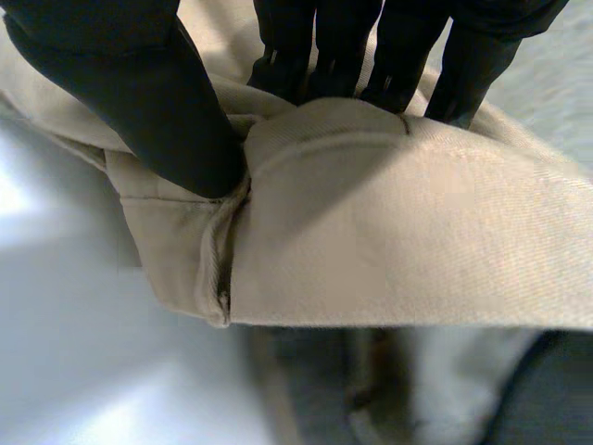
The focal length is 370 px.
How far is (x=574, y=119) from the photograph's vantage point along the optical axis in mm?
517

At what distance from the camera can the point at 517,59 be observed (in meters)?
0.546

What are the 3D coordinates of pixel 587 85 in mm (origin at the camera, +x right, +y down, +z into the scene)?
(413, -187, 507)

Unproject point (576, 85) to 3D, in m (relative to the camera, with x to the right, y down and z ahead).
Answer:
(0.403, -0.190, 0.514)

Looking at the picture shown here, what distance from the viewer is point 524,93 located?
54.6 cm

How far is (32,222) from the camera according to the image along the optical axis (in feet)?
0.734

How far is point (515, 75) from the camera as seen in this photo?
0.550 meters

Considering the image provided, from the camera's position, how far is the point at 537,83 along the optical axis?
538 millimetres

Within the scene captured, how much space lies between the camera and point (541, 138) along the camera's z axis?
53.9cm

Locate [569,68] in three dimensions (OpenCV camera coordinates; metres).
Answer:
(0.395, -0.216, 0.517)

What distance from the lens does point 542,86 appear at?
1.754 ft

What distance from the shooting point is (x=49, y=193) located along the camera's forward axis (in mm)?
237
